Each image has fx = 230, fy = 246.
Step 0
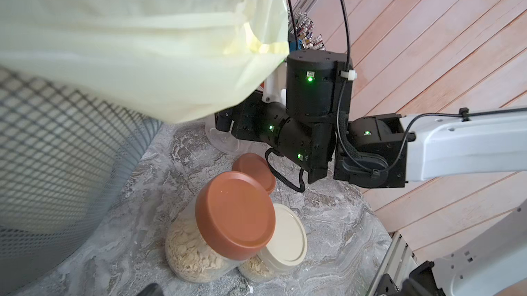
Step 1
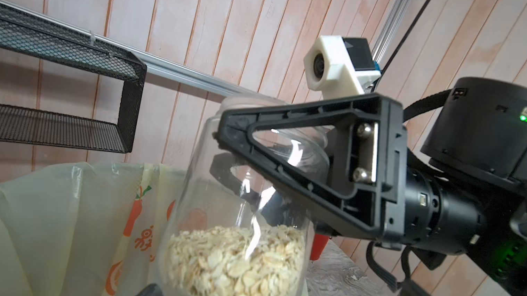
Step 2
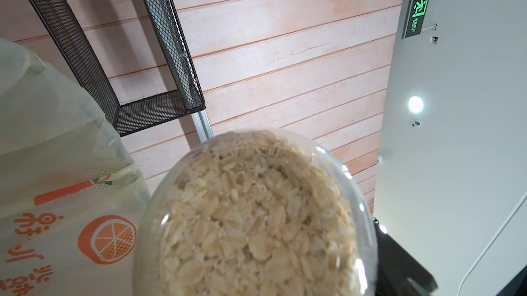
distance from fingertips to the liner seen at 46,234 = 10.4 in
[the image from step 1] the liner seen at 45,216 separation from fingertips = 9.8 in
